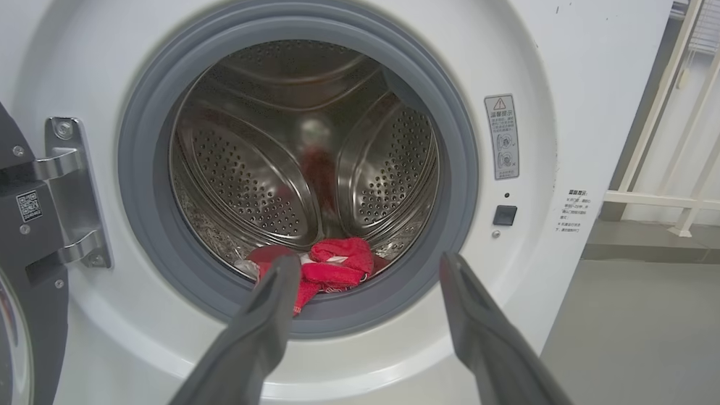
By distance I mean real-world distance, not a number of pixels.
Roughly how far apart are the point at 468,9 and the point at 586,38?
0.10 meters

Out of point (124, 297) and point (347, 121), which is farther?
point (347, 121)

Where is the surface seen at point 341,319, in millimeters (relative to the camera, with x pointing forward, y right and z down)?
(391, -21, 133)

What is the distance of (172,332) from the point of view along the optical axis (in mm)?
370

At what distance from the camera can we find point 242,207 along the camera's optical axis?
0.72 meters

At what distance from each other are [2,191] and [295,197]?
48.5 cm

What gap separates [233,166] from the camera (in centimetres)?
68.8

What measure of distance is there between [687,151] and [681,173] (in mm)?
93

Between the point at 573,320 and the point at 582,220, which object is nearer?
the point at 582,220

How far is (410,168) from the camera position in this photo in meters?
0.70

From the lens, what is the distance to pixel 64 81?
280 millimetres

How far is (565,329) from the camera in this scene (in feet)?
3.03

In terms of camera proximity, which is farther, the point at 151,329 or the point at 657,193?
the point at 657,193

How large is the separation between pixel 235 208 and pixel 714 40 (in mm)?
1699

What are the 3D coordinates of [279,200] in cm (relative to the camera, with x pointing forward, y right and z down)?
(71.4, -15.9, -0.3)

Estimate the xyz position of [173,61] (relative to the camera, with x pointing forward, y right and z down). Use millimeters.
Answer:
(284, -145, -109)

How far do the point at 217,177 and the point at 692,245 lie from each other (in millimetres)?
1834

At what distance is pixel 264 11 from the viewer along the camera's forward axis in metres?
0.28

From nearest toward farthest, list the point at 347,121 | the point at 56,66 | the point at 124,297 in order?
the point at 56,66
the point at 124,297
the point at 347,121

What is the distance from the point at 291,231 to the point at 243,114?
0.25 metres

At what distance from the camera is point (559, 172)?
332 mm

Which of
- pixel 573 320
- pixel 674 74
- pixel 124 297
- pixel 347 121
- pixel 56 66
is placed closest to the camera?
pixel 56 66

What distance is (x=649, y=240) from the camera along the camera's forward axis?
141.5 centimetres
